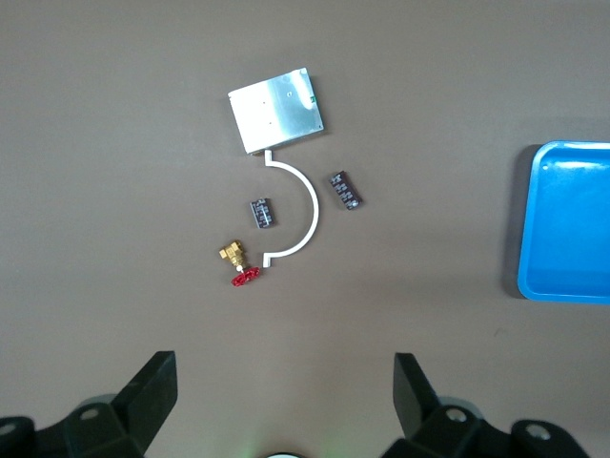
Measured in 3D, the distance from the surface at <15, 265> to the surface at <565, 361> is 1.020 meters.
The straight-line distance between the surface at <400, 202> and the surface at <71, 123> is 0.588 meters.
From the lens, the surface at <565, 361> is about 0.661 meters away.
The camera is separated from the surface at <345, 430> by 0.698 meters.
